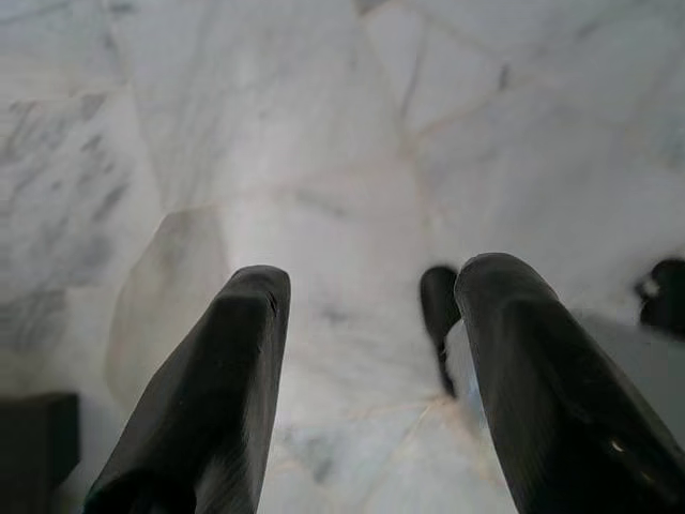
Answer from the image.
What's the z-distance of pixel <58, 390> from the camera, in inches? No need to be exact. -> Maybe 30 in.
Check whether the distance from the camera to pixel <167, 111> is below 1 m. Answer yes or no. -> yes
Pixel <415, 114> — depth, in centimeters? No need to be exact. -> Estimated at 63 cm.
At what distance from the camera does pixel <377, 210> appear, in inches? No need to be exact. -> Maybe 25 in.
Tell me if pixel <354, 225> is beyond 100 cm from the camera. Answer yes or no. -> no
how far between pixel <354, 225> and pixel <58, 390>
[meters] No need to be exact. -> Estimated: 0.60 m.
